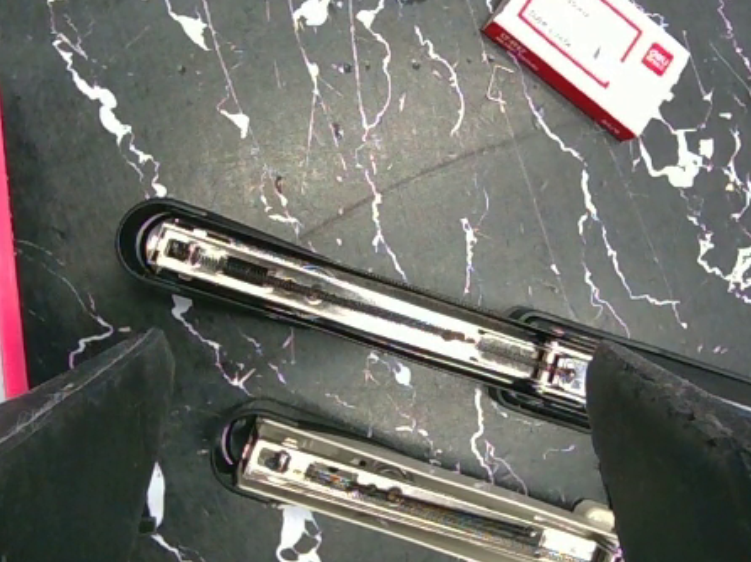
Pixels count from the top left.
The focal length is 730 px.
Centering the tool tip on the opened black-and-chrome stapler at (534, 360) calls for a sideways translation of 53 mm right.
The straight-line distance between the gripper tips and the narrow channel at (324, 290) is 81 mm.
